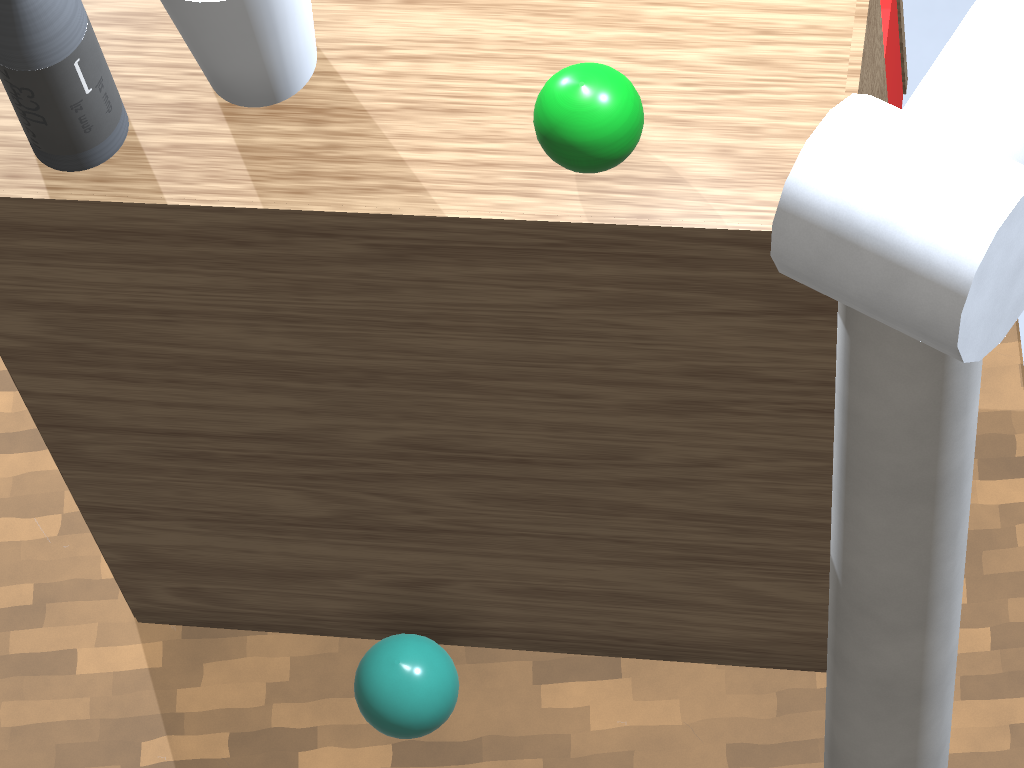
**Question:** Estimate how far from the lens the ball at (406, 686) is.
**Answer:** The depth is 6.5 ft.

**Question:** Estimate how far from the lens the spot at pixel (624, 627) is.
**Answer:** The depth is 6.6 ft.

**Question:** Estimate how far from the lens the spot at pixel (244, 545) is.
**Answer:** The depth is 6.5 ft.

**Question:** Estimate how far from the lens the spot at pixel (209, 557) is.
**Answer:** The depth is 6.6 ft.

